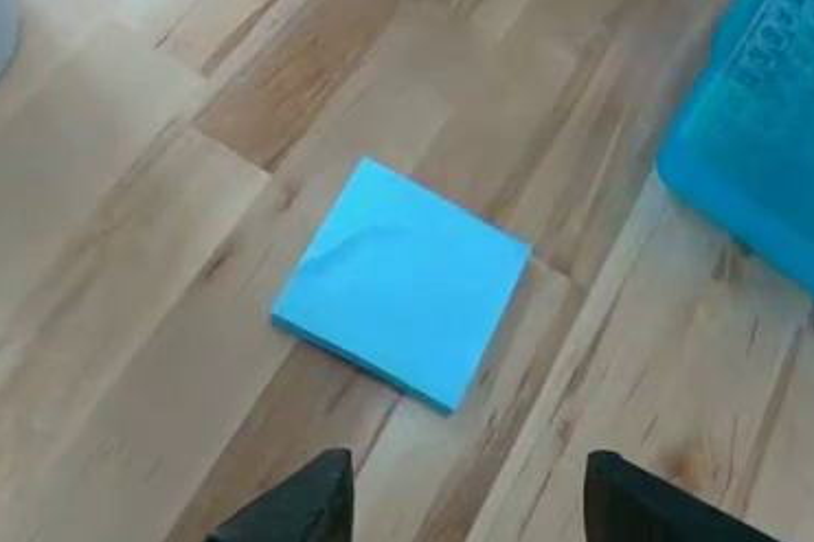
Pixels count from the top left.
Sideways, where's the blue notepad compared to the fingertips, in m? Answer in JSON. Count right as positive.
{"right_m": -0.017}

